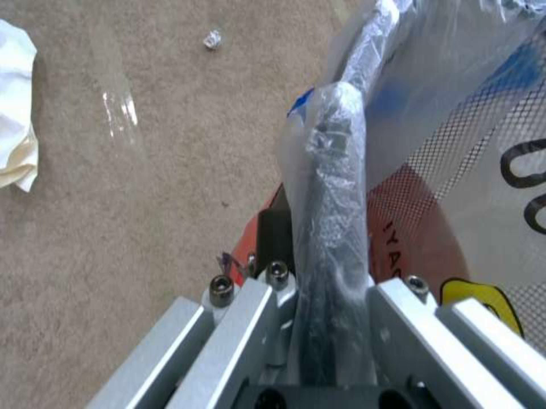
### How far does pixel 33,24 lie from the point of view of this shot (cm)? Just the number.
44.9

### What distance is pixel 163,236 from the camera at (cm)? Just the number.
40.8

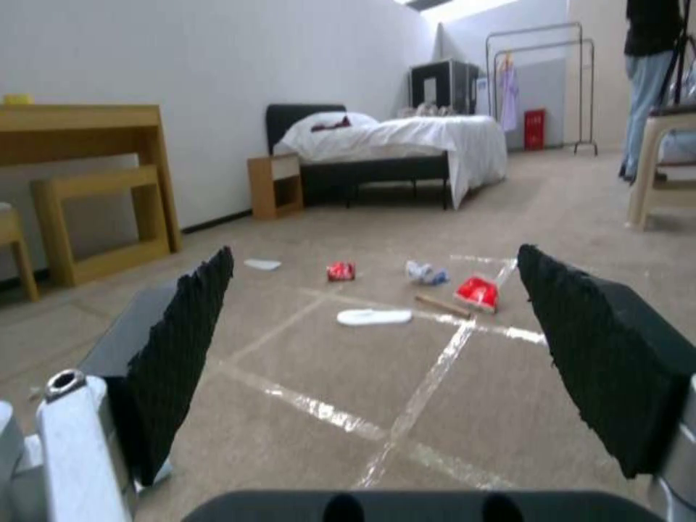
### How far does pixel 489,156 lie from the point of view of this shot (cm)? Just the number.
346.1

### What distance is pixel 622,258 from the camera at (cm)? Just the number.
154.4

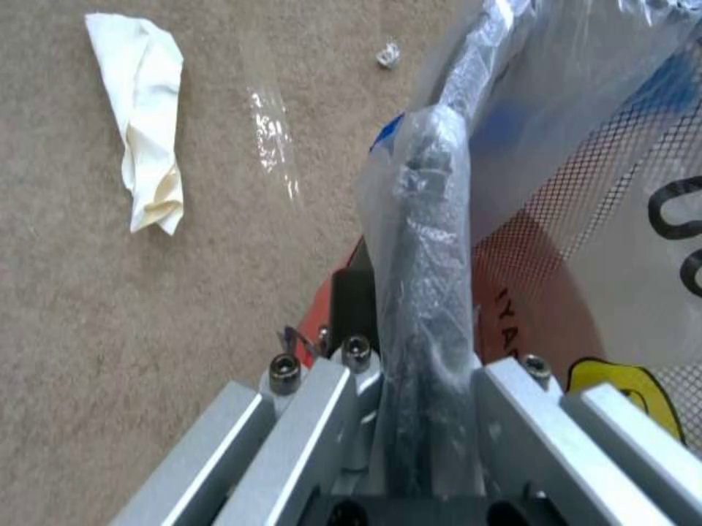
### How far does pixel 31,177 lie from the point of view of this shot (cm)? Just the number.
37.1

### What distance is pixel 284,52 from the camera at (cm)? Just the number.
49.5

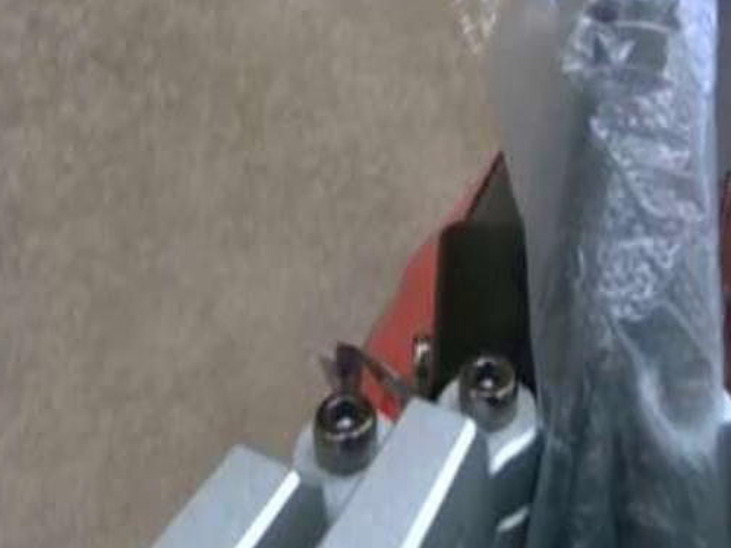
### How far does pixel 482,112 lie from the point of view of this shot (cm)? Just the number.
50.5

### What distance is pixel 153,6 from the camera at (cm)? Just the number.
48.6

